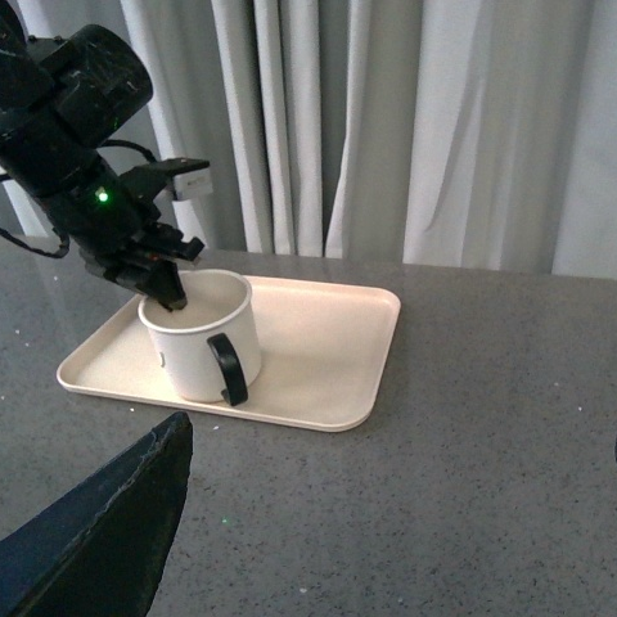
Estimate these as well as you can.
Quick one: lateral offset from the jaws to the white mug?
A) left: 5 inches
B) right: 5 inches
Answer: A) left: 5 inches
Moving forward 5 inches along where it's aimed, does the hand stay short of the white mug?
A) No
B) Yes
Answer: B) Yes
